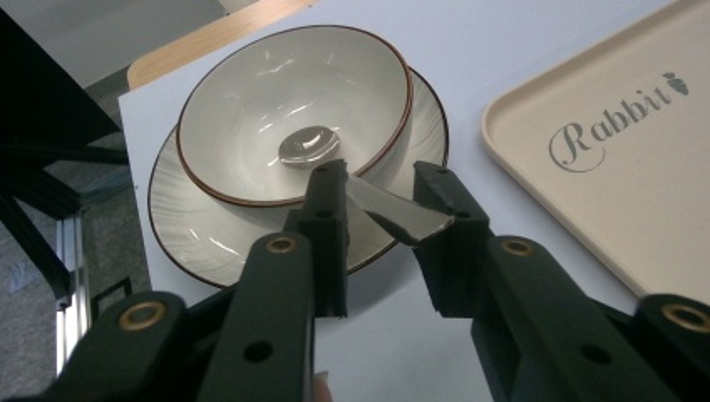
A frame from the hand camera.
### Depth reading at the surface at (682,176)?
The surface at (682,176) appears at a camera distance of 18.9 cm.

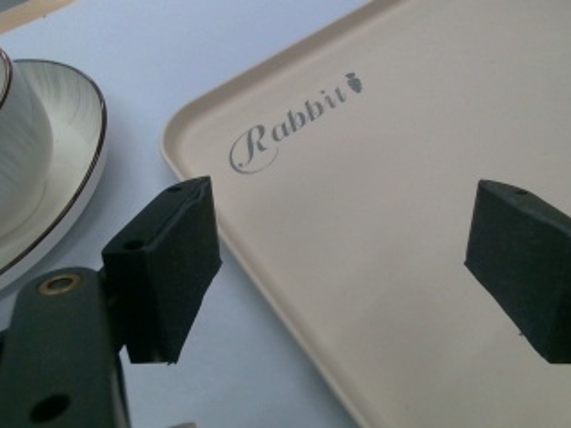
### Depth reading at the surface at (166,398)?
The surface at (166,398) appears at a camera distance of 16.3 cm.

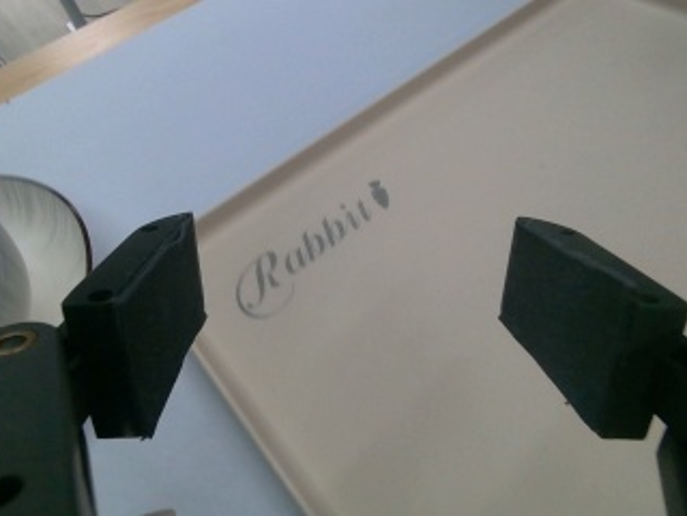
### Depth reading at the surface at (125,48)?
The surface at (125,48) appears at a camera distance of 36.9 cm.

